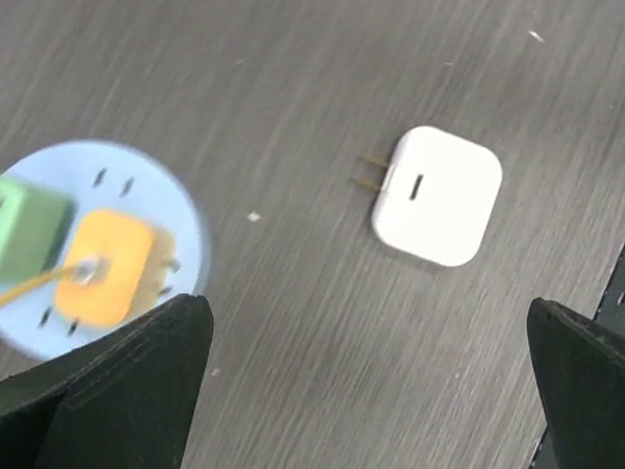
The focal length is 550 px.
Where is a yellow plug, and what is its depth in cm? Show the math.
Pixel: (134, 250)
Edge pixels: (97, 326), (132, 216)
Apparent span = sqrt((132 - 97)**2 + (326 - 216)**2) = 115 px
Physical span ~ 4.2 cm
Depth = focal length * physical span / apparent span = 550 * 4.2 / 115 = 20.1 cm
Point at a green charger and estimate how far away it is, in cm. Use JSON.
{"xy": [3, 245], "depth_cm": 19.7}
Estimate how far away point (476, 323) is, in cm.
29.7
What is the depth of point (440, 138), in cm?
28.3
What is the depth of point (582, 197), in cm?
30.9
